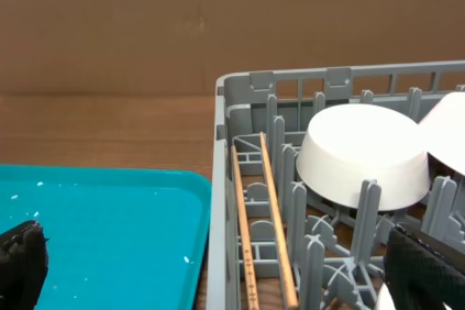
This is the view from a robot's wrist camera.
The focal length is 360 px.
The white round bowl at column 363, row 141: left or right of the hand?

right

Which direction along each gripper axis, and how far, to get the fingertips on the thin light wooden chopstick at column 285, row 264?

51 mm to the right, 140 mm down, 119 mm forward

